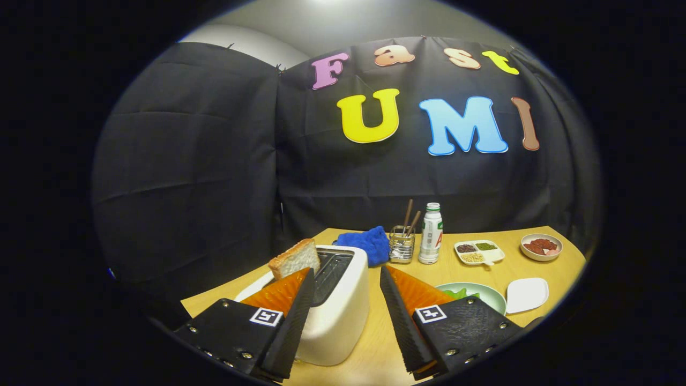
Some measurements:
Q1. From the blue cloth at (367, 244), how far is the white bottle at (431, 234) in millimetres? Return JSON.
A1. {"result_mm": 197}

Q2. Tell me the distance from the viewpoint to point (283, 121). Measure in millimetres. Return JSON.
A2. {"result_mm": 936}

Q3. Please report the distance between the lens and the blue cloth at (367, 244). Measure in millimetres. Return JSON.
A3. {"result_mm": 527}

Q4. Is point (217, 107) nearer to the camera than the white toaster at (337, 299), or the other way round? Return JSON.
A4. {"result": "white toaster at (337, 299)"}

